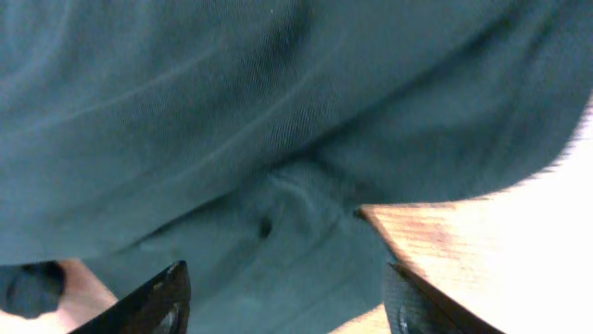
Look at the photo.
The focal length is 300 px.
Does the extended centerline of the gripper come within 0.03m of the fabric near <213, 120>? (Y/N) N
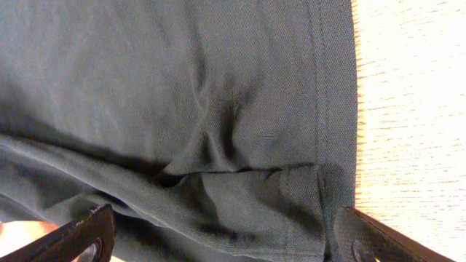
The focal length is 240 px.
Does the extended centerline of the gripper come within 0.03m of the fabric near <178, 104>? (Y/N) N
